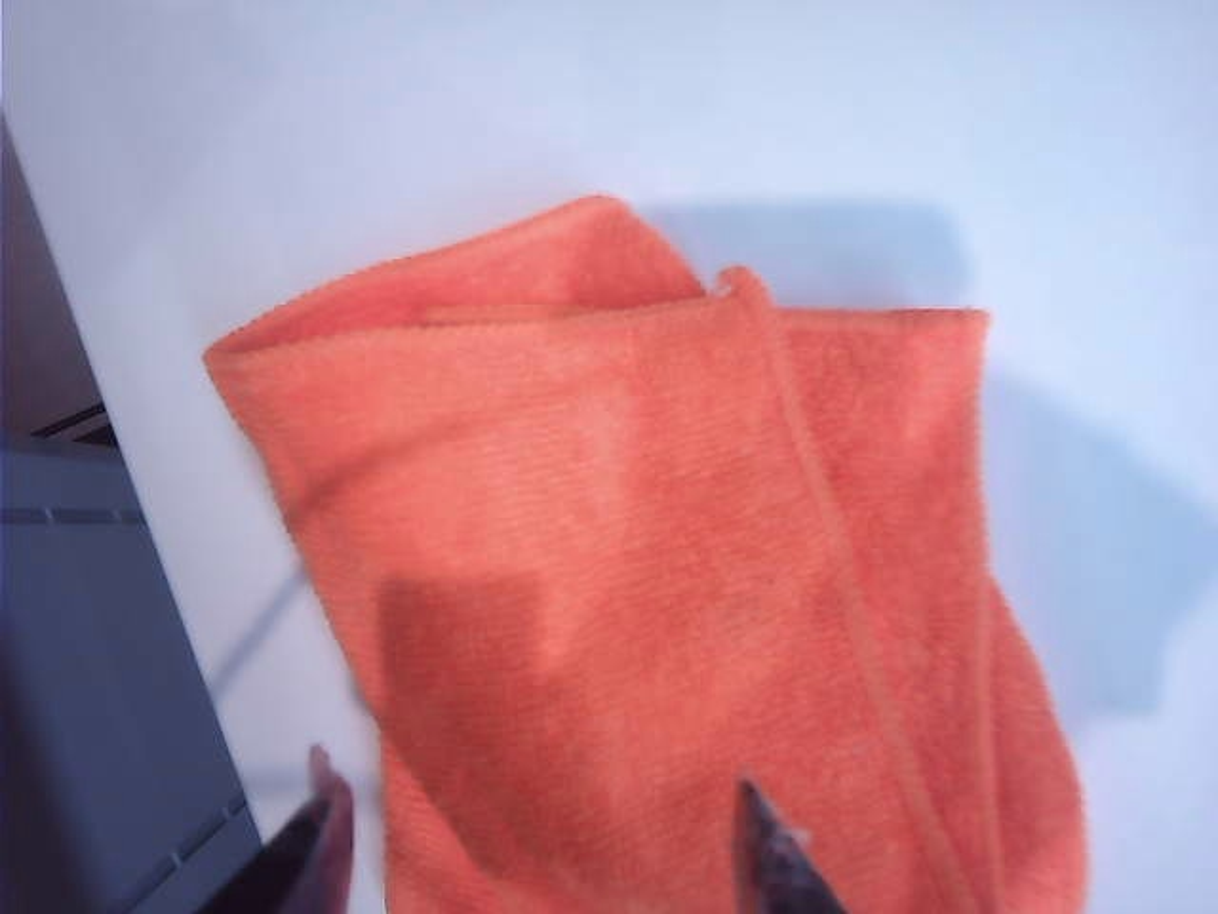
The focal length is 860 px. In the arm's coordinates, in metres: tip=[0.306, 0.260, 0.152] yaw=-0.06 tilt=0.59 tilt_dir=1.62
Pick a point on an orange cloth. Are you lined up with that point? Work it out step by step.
Orange cloth: at (627, 570)
Where the gripper would land: (607, 658)
Gap right in the picture ≈ 0.003 m
Gap up in the picture ≈ 0.016 m
Picture right, in the arm's axes = (cos(yaw), sin(yaw)) = (cos(-0.06), sin(-0.06)) = (0.998, -0.060)
Picture up, in the arm's axes = (-sin(yaw), cos(yaw)) = (0.060, 0.998)
Move = gap right × picture right + gap up × picture up = 0.003 × (0.998, -0.060) + 0.016 × (0.060, 0.998) = (0.004, 0.016) m
Goal = tip + move = (0.306, 0.260) + (0.004, 0.016) = (0.310, 0.276) m
Distance to move = √(0.004² + 0.016²) = 0.016 m
Lined up (within 0.02 m)? 0.016 < 0.02, so yes
